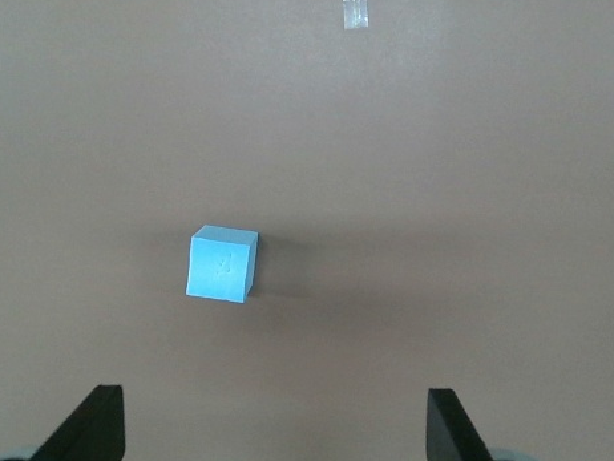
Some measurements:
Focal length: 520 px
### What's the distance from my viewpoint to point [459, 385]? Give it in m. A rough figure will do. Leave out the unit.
0.59

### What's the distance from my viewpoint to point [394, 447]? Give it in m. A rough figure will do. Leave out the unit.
0.61

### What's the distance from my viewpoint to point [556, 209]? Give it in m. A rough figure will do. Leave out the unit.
0.54

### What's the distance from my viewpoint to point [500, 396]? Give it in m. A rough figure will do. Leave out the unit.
0.59

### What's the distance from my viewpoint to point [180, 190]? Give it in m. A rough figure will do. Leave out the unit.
0.56

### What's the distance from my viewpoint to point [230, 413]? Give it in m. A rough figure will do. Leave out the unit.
0.61

